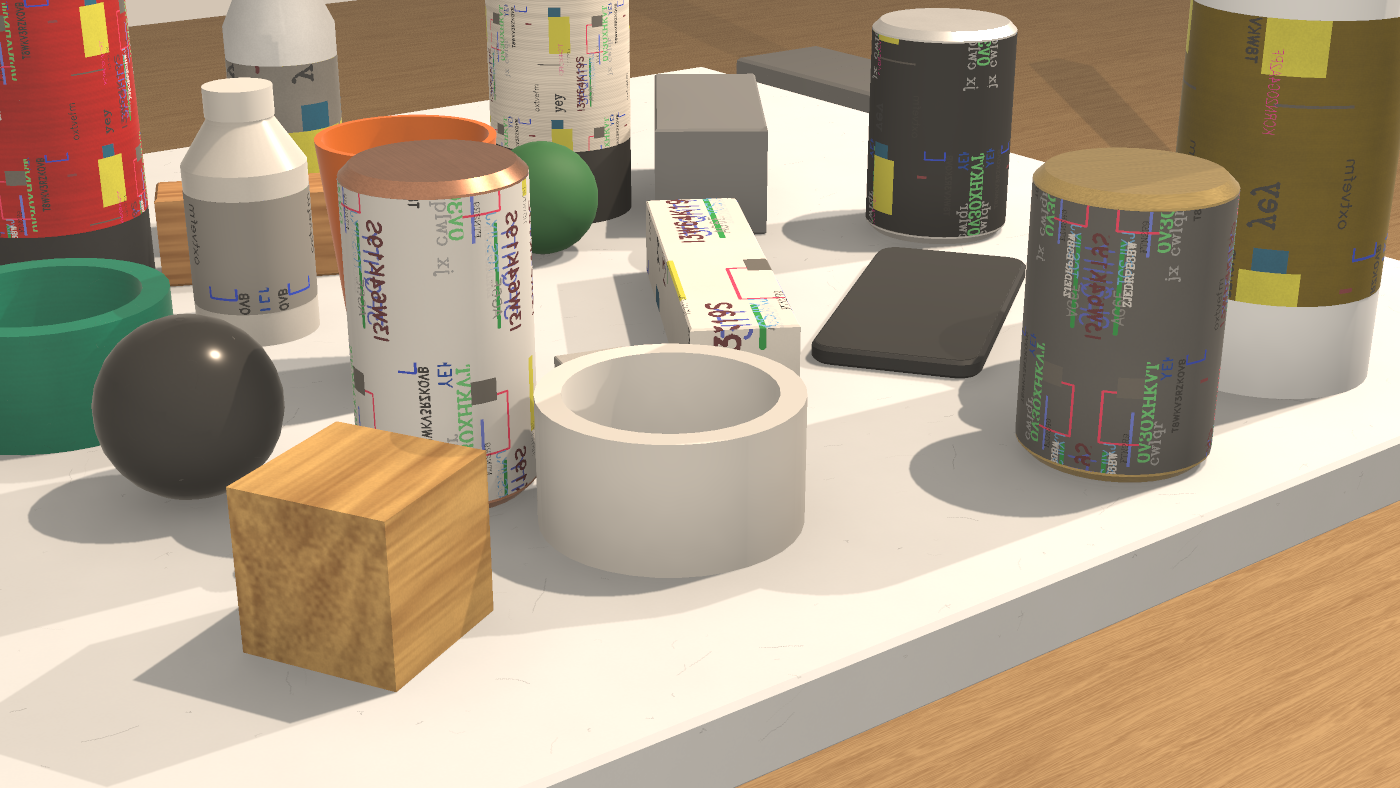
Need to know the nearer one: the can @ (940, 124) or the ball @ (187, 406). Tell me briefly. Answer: Should be the ball.
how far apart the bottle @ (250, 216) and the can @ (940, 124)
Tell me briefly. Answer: ~348 millimeters
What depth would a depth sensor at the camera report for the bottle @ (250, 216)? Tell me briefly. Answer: It's about 799 millimeters away.
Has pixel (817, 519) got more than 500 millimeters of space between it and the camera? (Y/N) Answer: Y
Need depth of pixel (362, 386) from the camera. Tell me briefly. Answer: Somewhere near 653 millimeters.
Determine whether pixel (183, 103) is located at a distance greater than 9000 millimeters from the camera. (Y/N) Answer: N
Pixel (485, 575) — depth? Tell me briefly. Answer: Looks like 587 millimeters.
